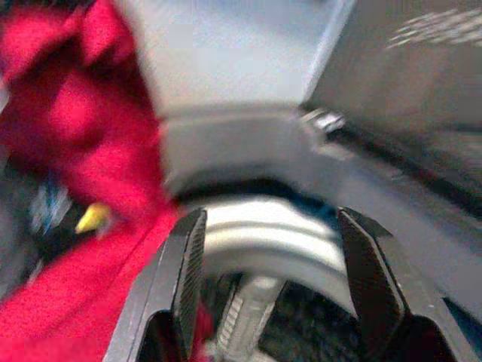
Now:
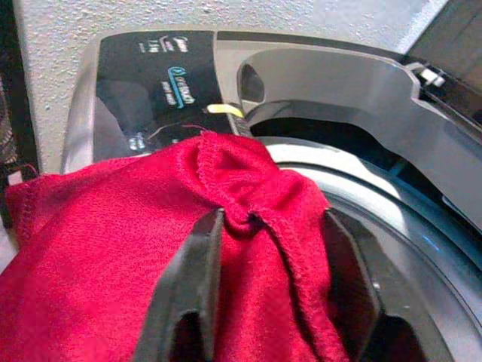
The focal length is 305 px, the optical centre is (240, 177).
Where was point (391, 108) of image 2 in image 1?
[297, 158]
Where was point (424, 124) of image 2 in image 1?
[327, 167]
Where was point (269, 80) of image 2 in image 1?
[173, 157]
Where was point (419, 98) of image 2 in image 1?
[318, 145]
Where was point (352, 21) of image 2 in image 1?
[253, 81]
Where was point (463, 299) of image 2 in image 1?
hidden
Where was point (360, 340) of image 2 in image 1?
on the gripper
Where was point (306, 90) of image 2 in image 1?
[214, 158]
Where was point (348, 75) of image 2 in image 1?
[251, 136]
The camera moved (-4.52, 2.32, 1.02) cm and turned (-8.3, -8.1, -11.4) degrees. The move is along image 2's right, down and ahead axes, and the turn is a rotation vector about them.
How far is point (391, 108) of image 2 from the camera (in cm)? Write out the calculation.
Match in image 1: (297, 158)
Lens distortion: small
Without the rotation = (297, 158) rotated by (8.3, 8.1, 11.4) degrees = (352, 128)
Shift in x = 352 - 391 = -39 px
Pixels from centre = 352 - 240 = 112 px
Depth = (focal length * move right - pixels from centre * move ahead) / shift = (305 * (-4.52) - 112 * 1.02) / (-39) = (-1378.6 - 114.24) / (-39) = -1492.84 / (-39) = 38.3 cm
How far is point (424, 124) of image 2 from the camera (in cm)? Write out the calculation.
Match in image 1: (327, 167)
Lens distortion: small
Without the rotation = (327, 167) rotated by (8.3, 8.1, 11.4) degrees = (382, 144)
Shift in x = 382 - 424 = -42 px
Pixels from centre = 382 - 240 = 142 px
Depth = (focal length * move right - pixels from centre * move ahead) / shift = (305 * (-4.52) - 142 * 1.02) / (-42) = (-1378.6 - 144.84) / (-42) = -1523.44 / (-42) = 36.3 cm
